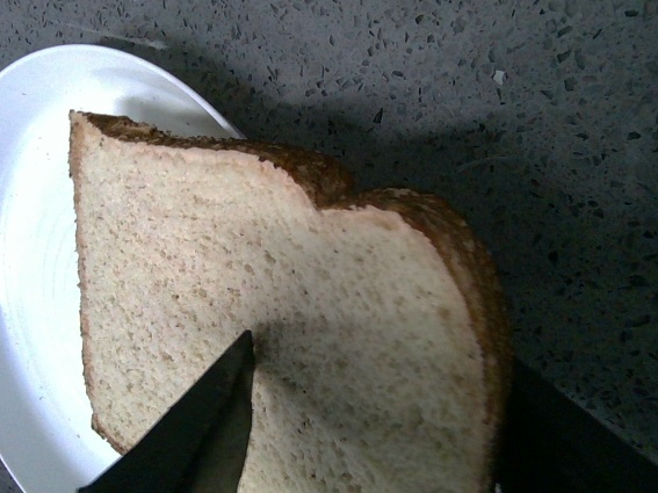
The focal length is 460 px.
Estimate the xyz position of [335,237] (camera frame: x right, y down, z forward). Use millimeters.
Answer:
(1, -2, 83)

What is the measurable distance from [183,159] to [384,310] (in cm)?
5.6

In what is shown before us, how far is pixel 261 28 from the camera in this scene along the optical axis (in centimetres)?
12.6

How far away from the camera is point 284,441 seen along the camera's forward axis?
103mm

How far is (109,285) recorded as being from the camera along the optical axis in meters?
0.140

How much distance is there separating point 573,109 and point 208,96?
0.098 m

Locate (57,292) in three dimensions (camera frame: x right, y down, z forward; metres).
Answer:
(-0.110, 0.019, 0.184)

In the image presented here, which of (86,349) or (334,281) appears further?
(86,349)

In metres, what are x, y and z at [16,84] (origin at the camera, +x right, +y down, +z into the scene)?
(-0.104, -0.054, 0.149)

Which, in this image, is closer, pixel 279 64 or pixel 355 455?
pixel 355 455

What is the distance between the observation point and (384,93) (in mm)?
114

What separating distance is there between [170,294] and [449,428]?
7.7 centimetres

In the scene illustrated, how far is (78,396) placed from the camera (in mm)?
189

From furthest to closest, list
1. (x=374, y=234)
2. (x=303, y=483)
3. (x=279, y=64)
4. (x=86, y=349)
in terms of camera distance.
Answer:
(x=86, y=349)
(x=279, y=64)
(x=303, y=483)
(x=374, y=234)

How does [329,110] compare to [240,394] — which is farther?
[329,110]

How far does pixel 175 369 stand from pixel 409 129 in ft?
0.290

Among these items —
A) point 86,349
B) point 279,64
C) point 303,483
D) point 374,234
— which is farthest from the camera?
point 86,349

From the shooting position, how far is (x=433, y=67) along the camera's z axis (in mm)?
108

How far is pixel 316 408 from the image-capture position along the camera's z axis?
0.313 ft

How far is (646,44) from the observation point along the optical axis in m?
0.090

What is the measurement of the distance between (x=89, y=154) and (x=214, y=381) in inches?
3.40

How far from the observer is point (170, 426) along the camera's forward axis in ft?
0.228

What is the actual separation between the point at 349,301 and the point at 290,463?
0.044 metres
